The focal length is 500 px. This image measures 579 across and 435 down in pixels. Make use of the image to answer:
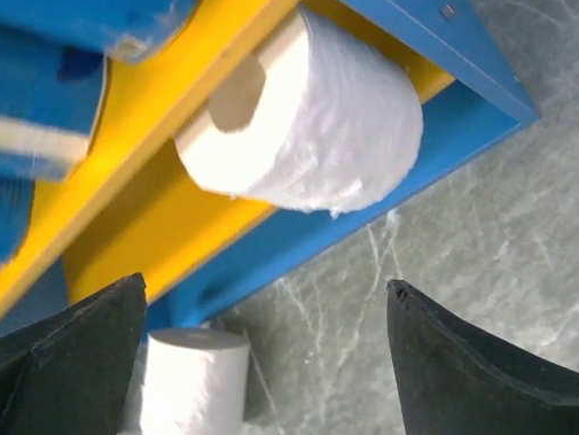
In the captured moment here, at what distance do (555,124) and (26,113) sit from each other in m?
0.36

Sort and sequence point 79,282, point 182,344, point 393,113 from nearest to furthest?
point 393,113 → point 182,344 → point 79,282

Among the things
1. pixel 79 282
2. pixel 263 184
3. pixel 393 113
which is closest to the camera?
pixel 263 184

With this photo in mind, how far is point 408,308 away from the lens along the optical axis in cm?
12.0

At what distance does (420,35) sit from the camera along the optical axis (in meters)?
0.25

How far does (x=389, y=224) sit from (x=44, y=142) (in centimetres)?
30.5

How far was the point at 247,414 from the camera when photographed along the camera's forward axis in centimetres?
56.9

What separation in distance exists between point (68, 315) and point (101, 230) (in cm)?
46.0

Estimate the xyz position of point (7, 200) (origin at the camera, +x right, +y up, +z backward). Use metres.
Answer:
(-0.186, 0.011, -0.323)

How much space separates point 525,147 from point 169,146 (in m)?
0.30

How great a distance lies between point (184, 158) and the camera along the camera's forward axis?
10.83 inches

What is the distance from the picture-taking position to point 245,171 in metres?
0.24

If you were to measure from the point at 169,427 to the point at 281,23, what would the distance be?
1.366ft

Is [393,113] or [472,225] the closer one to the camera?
[393,113]

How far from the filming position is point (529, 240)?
1.254 ft

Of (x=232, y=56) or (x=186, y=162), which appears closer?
(x=232, y=56)

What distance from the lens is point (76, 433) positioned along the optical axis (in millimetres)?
99

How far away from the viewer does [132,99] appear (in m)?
0.26

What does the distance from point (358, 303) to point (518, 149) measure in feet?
0.65

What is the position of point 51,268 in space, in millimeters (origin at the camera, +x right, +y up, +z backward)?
(-286, -60, -590)

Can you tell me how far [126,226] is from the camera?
50.6 cm

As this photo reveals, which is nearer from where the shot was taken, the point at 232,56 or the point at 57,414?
the point at 57,414

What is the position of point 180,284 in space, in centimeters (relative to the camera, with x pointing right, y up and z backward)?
(-14.4, -8.8, -65.3)
